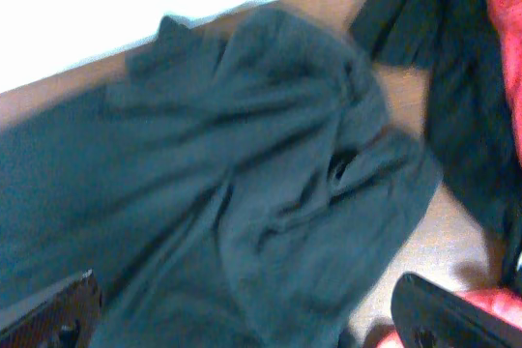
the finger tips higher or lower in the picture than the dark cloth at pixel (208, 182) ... lower
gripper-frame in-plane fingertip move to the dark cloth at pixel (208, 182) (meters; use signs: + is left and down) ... 0.043, 0.082
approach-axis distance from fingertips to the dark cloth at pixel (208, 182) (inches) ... 9.4
